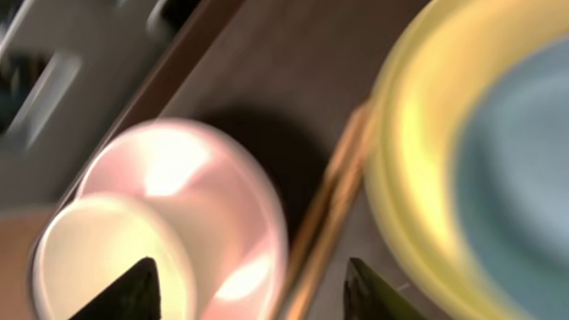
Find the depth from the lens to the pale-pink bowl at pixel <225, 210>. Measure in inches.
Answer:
Around 7.4 in.
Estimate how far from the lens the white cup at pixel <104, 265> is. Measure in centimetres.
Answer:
Depth: 16.5 cm.
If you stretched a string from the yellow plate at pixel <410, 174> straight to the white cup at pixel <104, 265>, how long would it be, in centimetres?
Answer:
~15.4 cm
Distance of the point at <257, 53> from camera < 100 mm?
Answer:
no
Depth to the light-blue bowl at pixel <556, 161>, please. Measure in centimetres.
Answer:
About 19.8 cm.
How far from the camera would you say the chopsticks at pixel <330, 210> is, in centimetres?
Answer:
About 22.2 cm from the camera.
